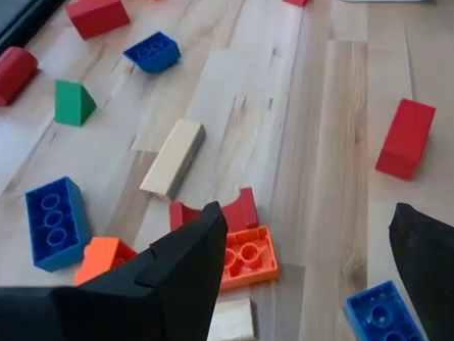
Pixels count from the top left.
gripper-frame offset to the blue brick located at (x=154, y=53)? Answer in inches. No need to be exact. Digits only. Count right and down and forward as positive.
(-5, -2, +11)

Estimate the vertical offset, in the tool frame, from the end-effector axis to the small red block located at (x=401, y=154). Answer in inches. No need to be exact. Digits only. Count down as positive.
+1

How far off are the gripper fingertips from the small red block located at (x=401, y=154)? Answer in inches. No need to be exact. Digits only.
7

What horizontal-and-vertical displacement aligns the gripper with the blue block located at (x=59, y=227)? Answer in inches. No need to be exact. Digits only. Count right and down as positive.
(-7, +3)

